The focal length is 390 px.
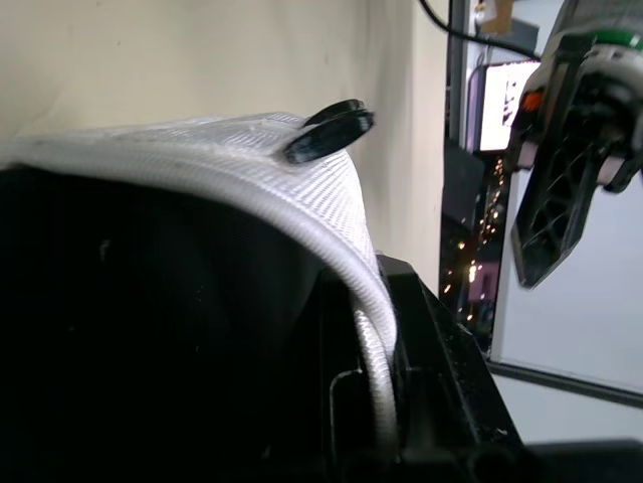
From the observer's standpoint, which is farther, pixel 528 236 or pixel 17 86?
pixel 528 236

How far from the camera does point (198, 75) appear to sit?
152mm

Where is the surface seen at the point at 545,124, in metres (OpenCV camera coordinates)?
(0.108, -0.059, 0.191)

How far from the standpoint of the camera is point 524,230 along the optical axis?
18.2cm

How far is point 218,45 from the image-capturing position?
0.160 m

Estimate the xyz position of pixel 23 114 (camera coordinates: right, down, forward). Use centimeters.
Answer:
(-7.7, -3.3, 9.9)

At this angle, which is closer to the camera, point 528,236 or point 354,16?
point 528,236

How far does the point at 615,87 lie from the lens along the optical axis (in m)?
0.184

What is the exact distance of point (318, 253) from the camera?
62 mm

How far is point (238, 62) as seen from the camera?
6.81 inches

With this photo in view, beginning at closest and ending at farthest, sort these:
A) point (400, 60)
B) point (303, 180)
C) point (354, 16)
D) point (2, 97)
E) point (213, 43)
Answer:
point (303, 180)
point (2, 97)
point (213, 43)
point (354, 16)
point (400, 60)

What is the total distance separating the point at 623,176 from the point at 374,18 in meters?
0.220

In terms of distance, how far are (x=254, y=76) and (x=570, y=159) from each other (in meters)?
0.156

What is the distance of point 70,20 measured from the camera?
108 millimetres

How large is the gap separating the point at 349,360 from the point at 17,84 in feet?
0.348

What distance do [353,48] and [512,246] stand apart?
0.187 m

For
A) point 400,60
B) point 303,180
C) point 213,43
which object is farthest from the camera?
point 400,60

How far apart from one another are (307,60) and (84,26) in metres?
0.139

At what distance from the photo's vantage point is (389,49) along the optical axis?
35.4 centimetres

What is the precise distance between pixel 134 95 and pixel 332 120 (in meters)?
0.089

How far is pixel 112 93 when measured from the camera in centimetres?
12.1

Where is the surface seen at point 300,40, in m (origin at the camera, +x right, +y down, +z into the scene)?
(-0.013, -0.114, 0.218)

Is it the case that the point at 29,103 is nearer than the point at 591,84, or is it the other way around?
the point at 29,103
